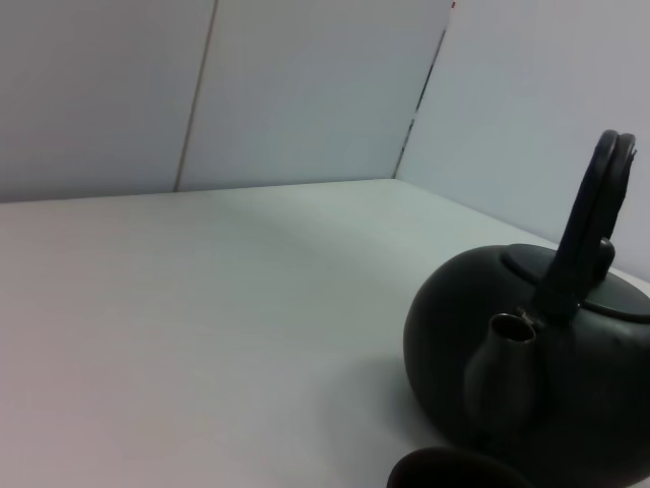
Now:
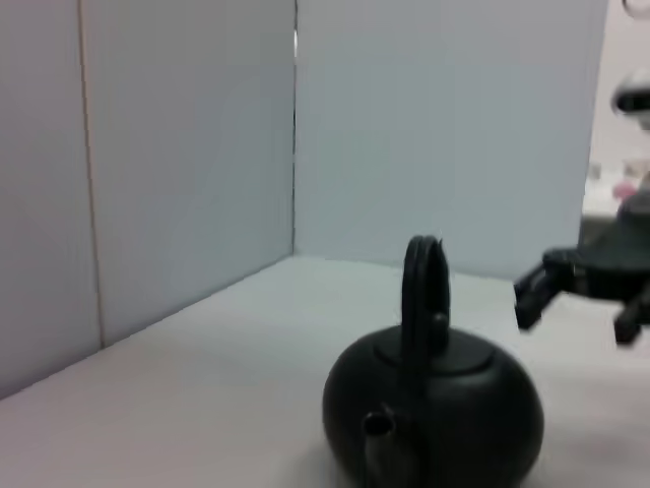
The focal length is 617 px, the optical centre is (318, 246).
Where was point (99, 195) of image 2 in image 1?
[220, 18]
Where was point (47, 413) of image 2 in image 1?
[98, 228]
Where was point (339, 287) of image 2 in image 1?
[437, 222]
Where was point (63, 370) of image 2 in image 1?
[128, 197]
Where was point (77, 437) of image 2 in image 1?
[123, 261]
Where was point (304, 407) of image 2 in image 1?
[377, 318]
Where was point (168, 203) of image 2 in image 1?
[288, 62]
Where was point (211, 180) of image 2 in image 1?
[340, 57]
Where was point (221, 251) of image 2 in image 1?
[325, 142]
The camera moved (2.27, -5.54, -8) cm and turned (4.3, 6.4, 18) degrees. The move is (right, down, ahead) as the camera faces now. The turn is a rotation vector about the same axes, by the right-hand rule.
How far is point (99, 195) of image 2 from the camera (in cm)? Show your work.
In image 1: (220, 18)
Lens distortion: small
With the camera's turn undone = (220, 18) rotated by (-4.3, -6.4, -18) degrees = (92, 115)
Disparity in y = 115 - 195 = -80 px
Pixels from centre = 115 - 246 = -131 px
Depth = (focal length * move down - pixels from centre * move ahead) / disparity = (617 * (-5.54) - (-131) * (-8)) / (-80) = (-3418.18 - 1048) / (-80) = -4466.18 / (-80) = 55.8 cm
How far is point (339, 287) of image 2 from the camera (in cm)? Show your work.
In image 1: (437, 222)
Lens distortion: small
With the camera's turn undone = (437, 222) rotated by (-4.3, -6.4, -18) degrees = (362, 243)
Disparity in y = 243 - 287 = -44 px
Pixels from centre = 243 - 246 = -3 px
Depth = (focal length * move down - pixels from centre * move ahead) / disparity = (617 * (-5.54) - (-3) * (-8)) / (-44) = (-3418.18 - 24) / (-44) = -3442.18 / (-44) = 78.2 cm
